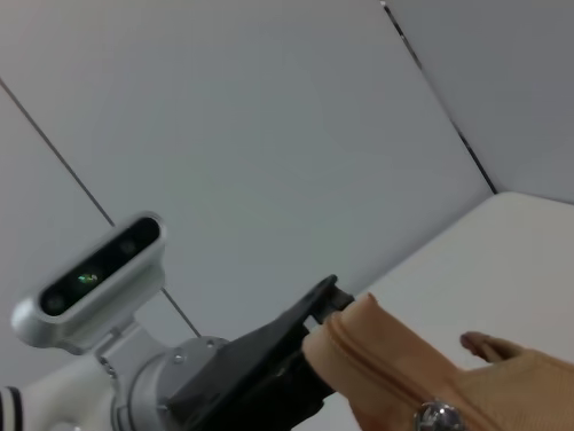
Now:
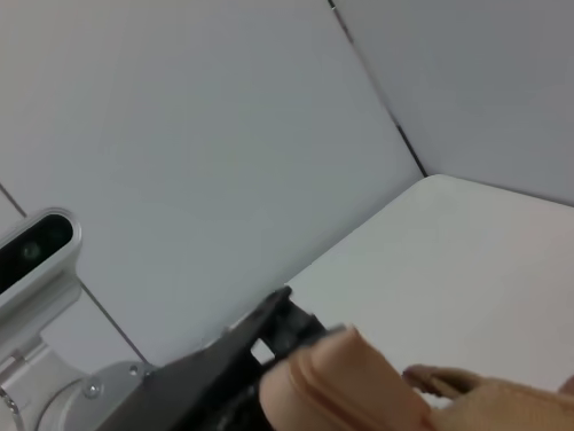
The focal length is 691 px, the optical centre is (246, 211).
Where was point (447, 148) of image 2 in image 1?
[515, 165]
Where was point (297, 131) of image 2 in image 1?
[367, 149]
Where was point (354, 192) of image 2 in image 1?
[423, 208]
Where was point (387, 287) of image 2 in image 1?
[454, 297]
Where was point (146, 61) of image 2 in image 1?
[227, 85]
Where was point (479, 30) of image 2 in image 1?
[542, 51]
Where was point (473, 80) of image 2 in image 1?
[538, 99]
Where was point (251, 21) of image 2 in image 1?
[325, 47]
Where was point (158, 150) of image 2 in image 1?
[237, 167]
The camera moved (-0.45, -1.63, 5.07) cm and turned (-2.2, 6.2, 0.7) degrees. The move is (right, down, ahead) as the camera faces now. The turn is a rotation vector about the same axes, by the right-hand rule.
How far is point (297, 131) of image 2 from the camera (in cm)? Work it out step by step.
In image 1: (367, 149)
Lens distortion: small
With the camera's turn undone = (367, 149) rotated by (2.2, -6.2, -0.7) degrees = (290, 122)
Shift in y = 122 − 131 = -9 px, too small to triangulate
Estimated depth ≈ 79.0 cm
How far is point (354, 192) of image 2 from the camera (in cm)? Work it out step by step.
In image 1: (423, 208)
Lens distortion: small
With the camera's turn undone = (423, 208) rotated by (2.2, -6.2, -0.7) degrees = (345, 180)
Shift in y = 180 − 192 = -12 px
Pixels from centre = 180 − 211 = -31 px
Depth = (focal length × move down − pixels from centre × move ahead) / shift = (691 × (-1.63) − (-31) × 5.07) / (-12) = (-1126.33 − (-157.17)) / (-12) = -969.16 / (-12) = 80.8 cm
